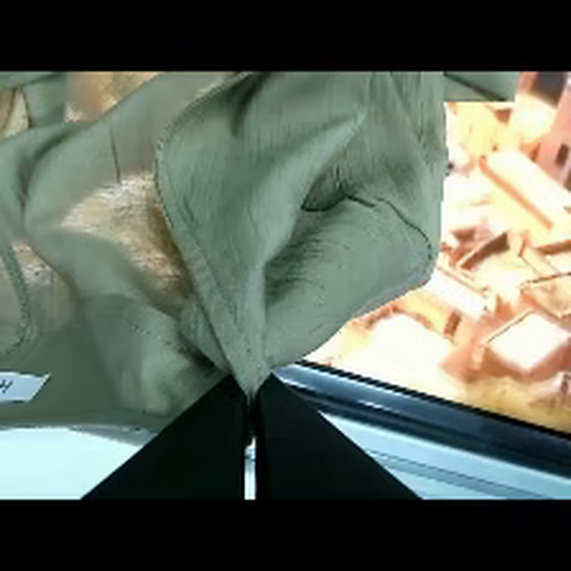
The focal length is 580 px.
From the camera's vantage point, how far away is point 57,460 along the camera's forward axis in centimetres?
34.9

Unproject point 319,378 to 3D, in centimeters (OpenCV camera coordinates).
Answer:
(4.1, 3.5, 33.4)

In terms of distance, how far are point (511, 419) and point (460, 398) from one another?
3.3cm

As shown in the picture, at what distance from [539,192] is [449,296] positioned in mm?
70

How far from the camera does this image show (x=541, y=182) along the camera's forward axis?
30.8 cm

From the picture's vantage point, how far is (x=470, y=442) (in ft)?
1.12

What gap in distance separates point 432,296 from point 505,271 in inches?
1.64

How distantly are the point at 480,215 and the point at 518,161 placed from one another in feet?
0.11

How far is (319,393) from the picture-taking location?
33.6cm

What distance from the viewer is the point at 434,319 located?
0.33m

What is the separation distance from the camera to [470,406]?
33.8 centimetres

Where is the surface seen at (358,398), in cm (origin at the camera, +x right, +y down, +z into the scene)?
(6.3, 4.7, 33.6)

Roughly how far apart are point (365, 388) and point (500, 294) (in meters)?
0.09

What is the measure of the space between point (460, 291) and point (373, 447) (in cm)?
10.2

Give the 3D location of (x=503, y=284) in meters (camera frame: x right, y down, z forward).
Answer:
(0.140, -0.018, 0.322)

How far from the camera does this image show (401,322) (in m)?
0.33

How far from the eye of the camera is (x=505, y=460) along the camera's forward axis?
0.34m

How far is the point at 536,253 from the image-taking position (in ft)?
1.04
